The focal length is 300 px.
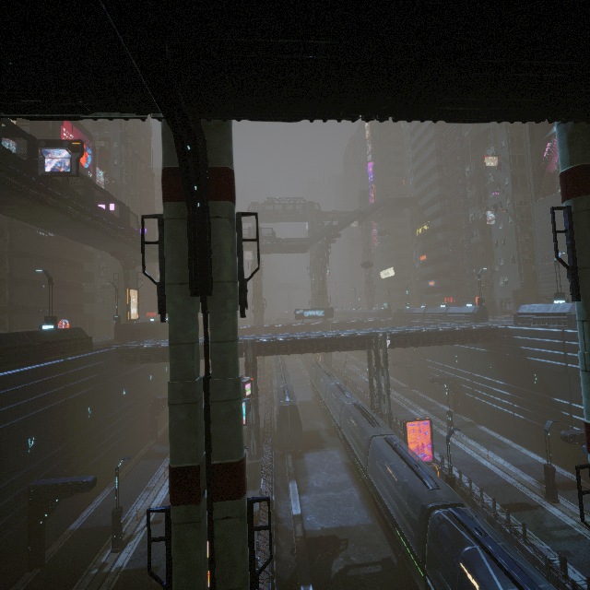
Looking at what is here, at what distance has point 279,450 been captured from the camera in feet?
101

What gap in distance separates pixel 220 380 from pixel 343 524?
782 inches

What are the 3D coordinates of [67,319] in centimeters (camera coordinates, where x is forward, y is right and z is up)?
(3747, -2886, -310)

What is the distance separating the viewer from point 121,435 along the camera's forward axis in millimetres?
28609

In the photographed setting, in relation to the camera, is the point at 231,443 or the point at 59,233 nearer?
the point at 231,443

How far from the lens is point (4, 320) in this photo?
31.1 meters

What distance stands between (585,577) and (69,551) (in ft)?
97.8

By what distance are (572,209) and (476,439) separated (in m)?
29.6

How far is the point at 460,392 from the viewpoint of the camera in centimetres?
3856

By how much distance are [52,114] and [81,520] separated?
27.1 meters

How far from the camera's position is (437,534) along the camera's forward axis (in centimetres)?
1433

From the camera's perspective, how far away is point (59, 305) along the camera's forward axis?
1491 inches

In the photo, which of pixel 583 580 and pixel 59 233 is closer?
pixel 583 580

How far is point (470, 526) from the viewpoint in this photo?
12359 mm

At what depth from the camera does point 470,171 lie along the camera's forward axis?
53.2 metres

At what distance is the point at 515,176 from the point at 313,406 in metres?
47.5

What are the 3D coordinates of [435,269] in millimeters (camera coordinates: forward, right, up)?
(60219, 28698, 5175)

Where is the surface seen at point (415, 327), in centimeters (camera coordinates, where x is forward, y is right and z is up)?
(3284, 1339, -364)

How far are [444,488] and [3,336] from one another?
32610 mm

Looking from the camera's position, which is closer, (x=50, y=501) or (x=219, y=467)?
(x=219, y=467)

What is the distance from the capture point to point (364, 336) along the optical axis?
30266mm

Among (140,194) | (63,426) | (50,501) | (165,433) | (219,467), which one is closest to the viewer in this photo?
(219,467)

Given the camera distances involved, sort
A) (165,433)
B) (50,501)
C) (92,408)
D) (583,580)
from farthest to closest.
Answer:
(165,433) > (92,408) > (50,501) > (583,580)
